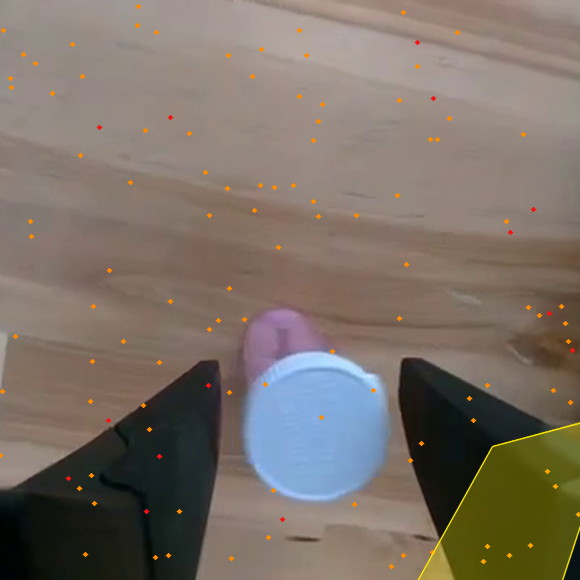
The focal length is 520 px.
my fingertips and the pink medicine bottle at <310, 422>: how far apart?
1.8 cm

